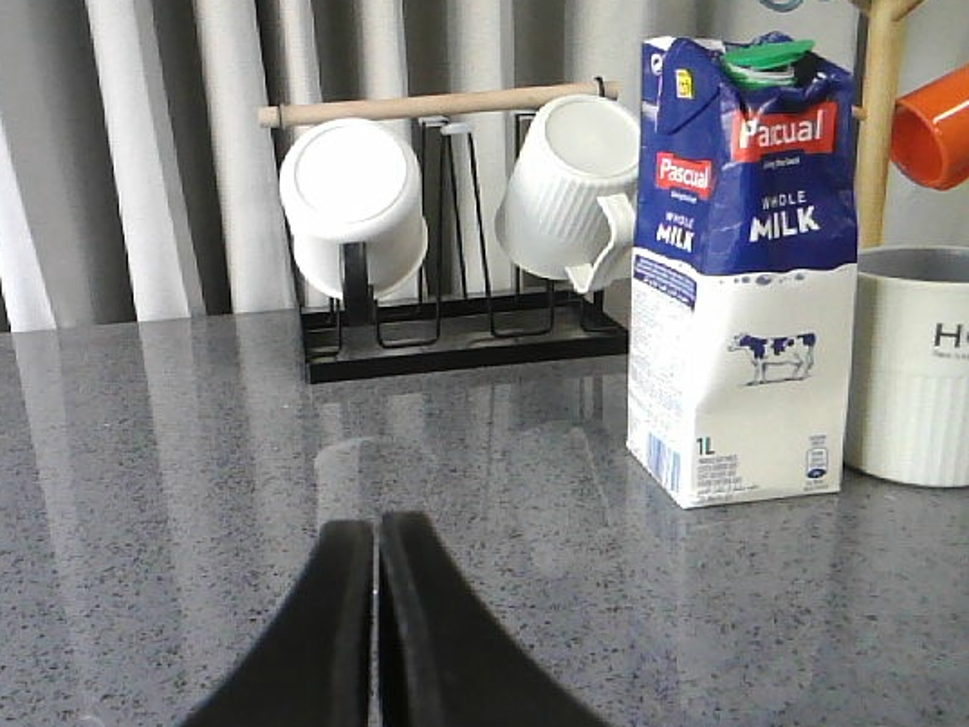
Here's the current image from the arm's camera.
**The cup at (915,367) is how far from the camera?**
approx. 37.8 cm

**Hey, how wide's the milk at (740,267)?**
approx. 9.7 cm

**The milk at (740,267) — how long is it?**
approx. 19.4 cm

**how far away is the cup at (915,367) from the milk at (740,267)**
approx. 9.7 cm

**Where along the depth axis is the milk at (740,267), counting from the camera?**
approx. 35.1 cm

